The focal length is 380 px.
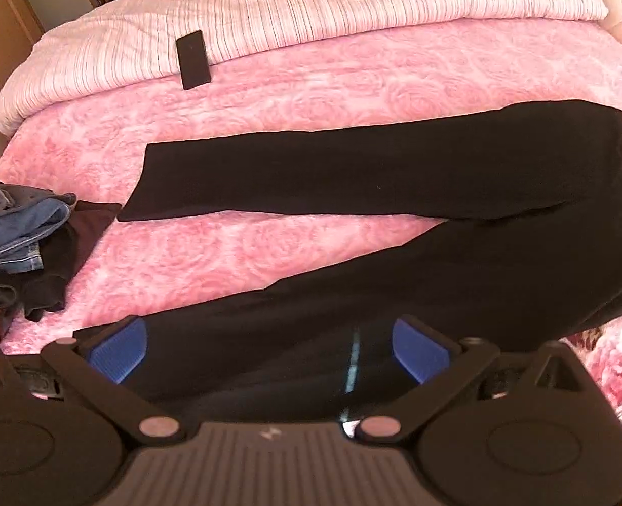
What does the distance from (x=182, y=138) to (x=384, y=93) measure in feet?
1.39

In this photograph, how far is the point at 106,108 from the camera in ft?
2.80

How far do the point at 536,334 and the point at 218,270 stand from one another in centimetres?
44.5

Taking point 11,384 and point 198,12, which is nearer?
point 11,384

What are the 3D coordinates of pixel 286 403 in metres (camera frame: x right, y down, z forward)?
(-0.025, 0.174, 0.412)

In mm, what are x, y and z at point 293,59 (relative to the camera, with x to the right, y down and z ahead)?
(-35, -462, 824)

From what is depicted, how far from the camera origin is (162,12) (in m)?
0.86

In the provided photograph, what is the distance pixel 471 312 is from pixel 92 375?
1.471 ft

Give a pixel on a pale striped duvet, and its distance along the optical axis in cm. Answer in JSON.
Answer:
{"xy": [329, 1], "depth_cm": 78.7}

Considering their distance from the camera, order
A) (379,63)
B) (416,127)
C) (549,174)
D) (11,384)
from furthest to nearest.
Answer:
(379,63) > (416,127) > (549,174) > (11,384)

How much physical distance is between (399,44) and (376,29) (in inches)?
3.40

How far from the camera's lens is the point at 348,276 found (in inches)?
19.55

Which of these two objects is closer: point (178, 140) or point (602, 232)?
point (602, 232)

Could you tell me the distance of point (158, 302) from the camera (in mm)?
519

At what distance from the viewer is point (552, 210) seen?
49.8 centimetres

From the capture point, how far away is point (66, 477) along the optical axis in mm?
42

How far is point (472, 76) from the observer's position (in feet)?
2.32

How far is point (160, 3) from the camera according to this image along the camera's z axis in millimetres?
899
